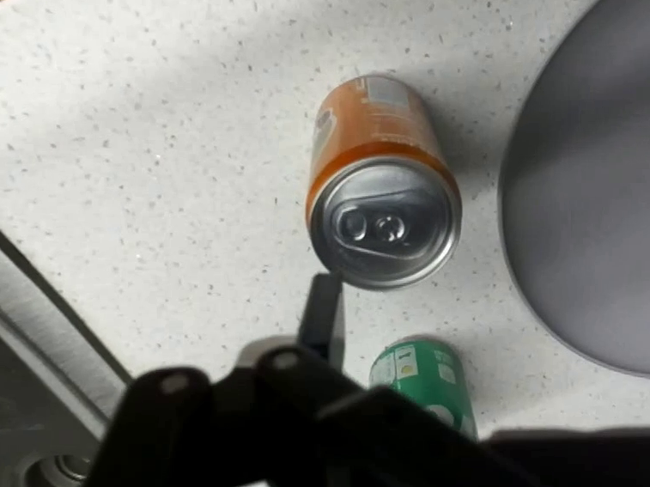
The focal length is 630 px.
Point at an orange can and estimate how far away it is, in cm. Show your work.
Position in the image: (383, 202)
Endpoints: (306, 212), (442, 157)
Size in pixels = sqrt((442 - 306)^2 + (212 - 157)^2) = 147 px
Real size: about 5.1 cm
Distance from the camera = focal length * real size / size in pixels = 630 * 5.1 / 147 = 21.9 cm
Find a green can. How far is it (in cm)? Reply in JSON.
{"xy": [417, 365], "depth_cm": 34.6}
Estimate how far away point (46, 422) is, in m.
0.548
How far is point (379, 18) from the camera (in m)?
0.288
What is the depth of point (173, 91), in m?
0.296
